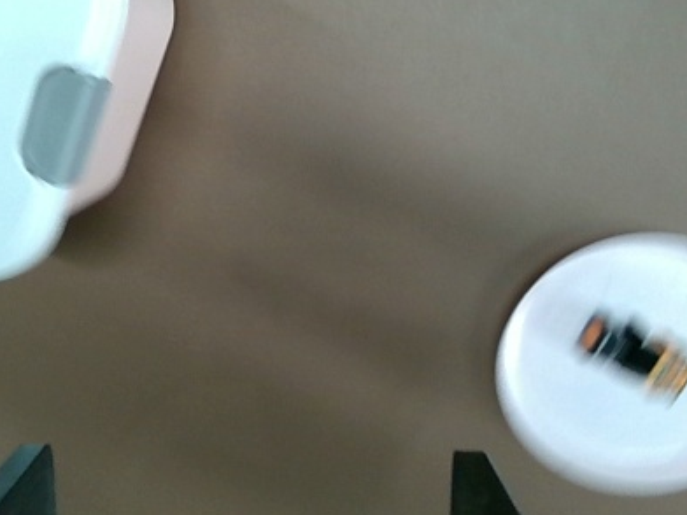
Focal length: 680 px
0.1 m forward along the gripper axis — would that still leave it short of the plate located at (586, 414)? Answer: yes
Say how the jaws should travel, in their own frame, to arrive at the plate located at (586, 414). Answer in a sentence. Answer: In the end effector's own frame, reaching the plate located at (586, 414) takes a move of 0.222 m right, 0.121 m down and 0.319 m forward.
